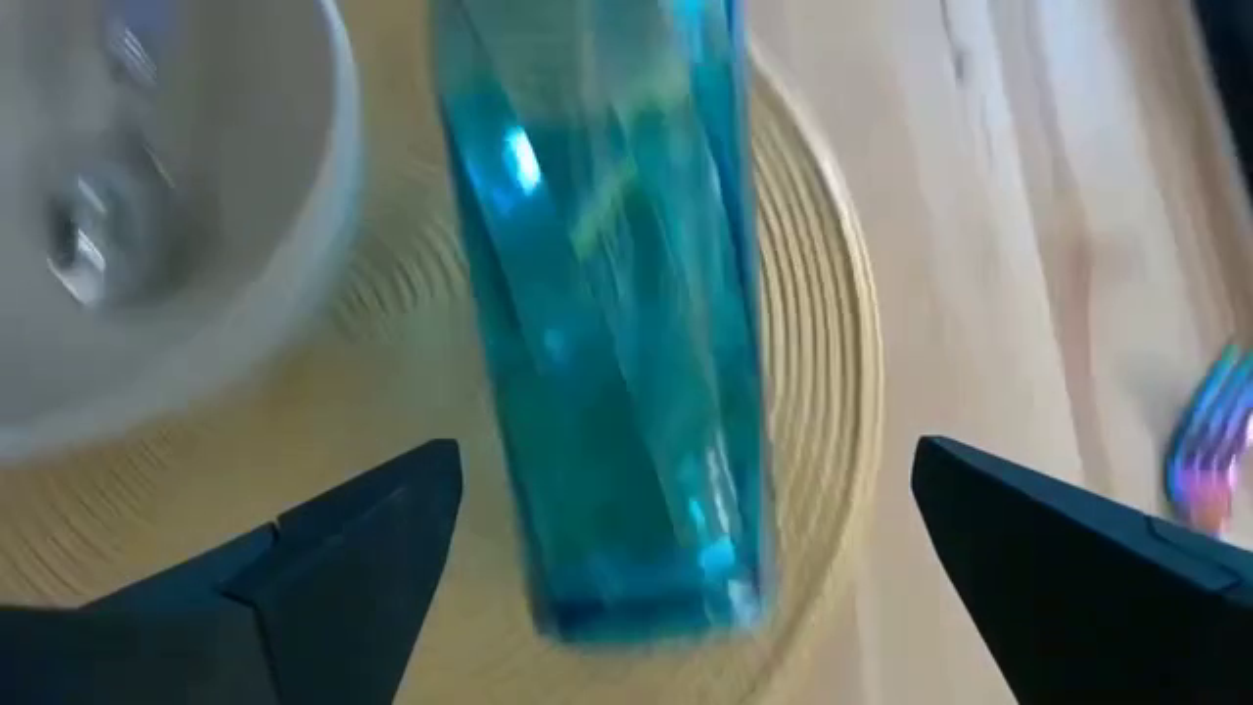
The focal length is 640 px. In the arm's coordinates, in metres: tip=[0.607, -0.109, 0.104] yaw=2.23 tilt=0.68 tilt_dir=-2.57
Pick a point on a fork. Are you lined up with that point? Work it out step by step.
Fork: pixel (1210, 441)
Where the gripper would land if lowered straight down: (673, 483)
Error right in the image ~ 0.205 m
Error up in the image ~ 0.026 m
Image right, in the arm's axes = (cos(yaw), sin(yaw)) = (cos(2.23), sin(2.23)) = (-0.612, 0.790)
Image up, in the arm's axes = (-sin(yaw), cos(yaw)) = (-0.790, -0.612)
Move = error right * image right + error up * image up = 0.205 * (-0.612, 0.790) + 0.026 * (-0.790, -0.612) = (-0.146, 0.146) m
New position = tip + move = (0.607, -0.109) + (-0.146, 0.146) = (0.461, 0.037) m
Length of the move = sqrt((-0.146)**2 + 0.146**2) = 0.206 m
Lined up (within 0.02 m)? 0.206 >= 0.02, so no
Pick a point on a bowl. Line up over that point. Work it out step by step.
Bowl: pixel (255, 100)
Where the gripper would land if lowered straight down: (673, 483)
Error right in the image ~ -0.134 m
Error up in the image ~ 0.131 m
Image right, in the arm's axes = (cos(yaw), sin(yaw)) = (cos(2.23), sin(2.23)) = (-0.612, 0.790)
Image up, in the arm's axes = (-sin(yaw), cos(yaw)) = (-0.790, -0.612)
Move = error right * image right + error up * image up = -0.134 * (-0.612, 0.790) + 0.131 * (-0.790, -0.612) = (-0.021, -0.186) m
New position = tip + move = (0.607, -0.109) + (-0.021, -0.186) = (0.586, -0.295) m
Length of the move = sqrt((-0.021)**2 + (-0.186)**2) = 0.187 m
Lined up to begin with (within 0.02 m)? 0.187 >= 0.02, so no
